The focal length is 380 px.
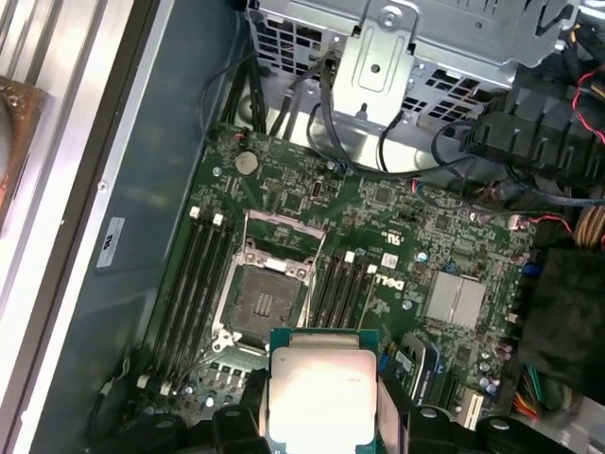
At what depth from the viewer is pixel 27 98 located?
34.1 cm

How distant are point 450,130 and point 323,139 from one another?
121 millimetres

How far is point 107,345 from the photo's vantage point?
26.3 cm

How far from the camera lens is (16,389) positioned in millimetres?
175

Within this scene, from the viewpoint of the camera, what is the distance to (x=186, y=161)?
30.2 cm

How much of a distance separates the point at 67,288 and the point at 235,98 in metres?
0.235

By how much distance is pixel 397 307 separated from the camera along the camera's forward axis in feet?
1.087

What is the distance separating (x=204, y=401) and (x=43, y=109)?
31.0 centimetres

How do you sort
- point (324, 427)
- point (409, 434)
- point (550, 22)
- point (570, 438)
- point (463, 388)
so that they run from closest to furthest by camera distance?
point (409, 434) → point (324, 427) → point (550, 22) → point (570, 438) → point (463, 388)

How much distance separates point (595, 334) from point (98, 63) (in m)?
0.459

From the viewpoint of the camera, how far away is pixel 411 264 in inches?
13.11

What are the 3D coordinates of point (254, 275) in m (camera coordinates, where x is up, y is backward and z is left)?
(-0.038, -0.327, 0.041)

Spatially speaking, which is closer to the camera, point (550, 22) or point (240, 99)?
point (550, 22)

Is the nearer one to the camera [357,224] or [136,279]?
[136,279]

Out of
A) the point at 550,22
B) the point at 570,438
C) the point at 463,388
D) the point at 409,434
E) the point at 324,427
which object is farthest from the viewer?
the point at 463,388

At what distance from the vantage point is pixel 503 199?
33.3 centimetres

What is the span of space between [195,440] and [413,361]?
0.203 m

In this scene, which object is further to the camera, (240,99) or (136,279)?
(240,99)

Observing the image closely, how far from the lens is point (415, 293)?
0.333 meters

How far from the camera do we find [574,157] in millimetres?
262

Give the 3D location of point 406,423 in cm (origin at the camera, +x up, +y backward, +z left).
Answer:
(-5.6, -11.0, -3.1)

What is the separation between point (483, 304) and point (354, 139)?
189 millimetres

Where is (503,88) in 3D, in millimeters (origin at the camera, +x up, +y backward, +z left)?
(101, -261, -142)
